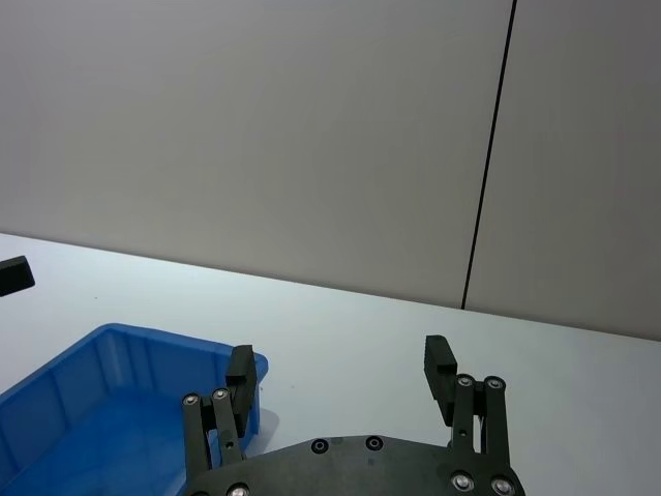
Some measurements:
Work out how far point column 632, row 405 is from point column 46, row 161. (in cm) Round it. Close to 91 centimetres.
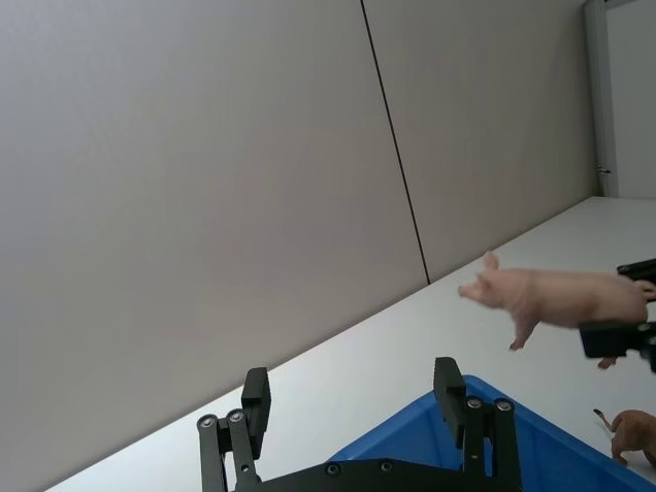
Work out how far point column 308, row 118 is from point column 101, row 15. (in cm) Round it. Close to 25 centimetres.
